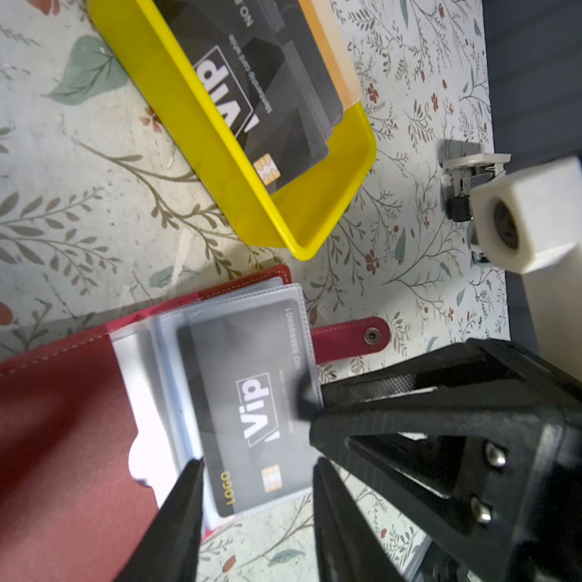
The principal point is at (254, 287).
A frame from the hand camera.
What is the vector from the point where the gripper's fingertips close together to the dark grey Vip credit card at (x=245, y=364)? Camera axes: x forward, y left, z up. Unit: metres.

(0.031, 0.004, 0.024)

